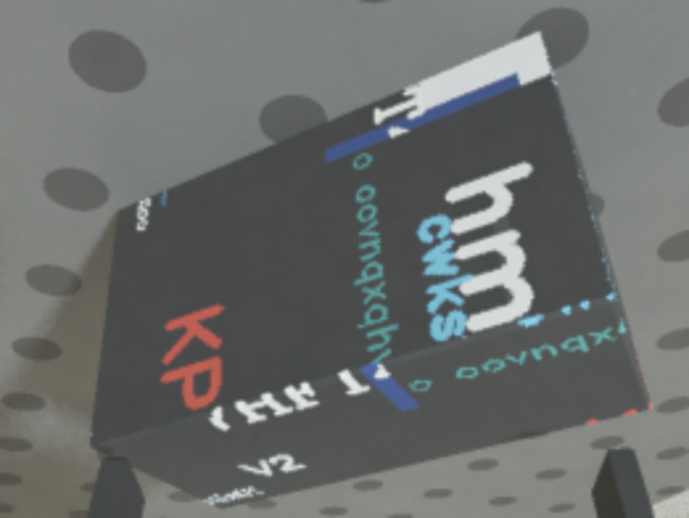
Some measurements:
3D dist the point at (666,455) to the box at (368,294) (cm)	24.7
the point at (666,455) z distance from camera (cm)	32.1
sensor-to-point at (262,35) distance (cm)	14.4
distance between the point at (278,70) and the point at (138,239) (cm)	4.9
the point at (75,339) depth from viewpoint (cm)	22.1
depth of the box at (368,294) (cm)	13.0
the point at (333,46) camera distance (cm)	14.6
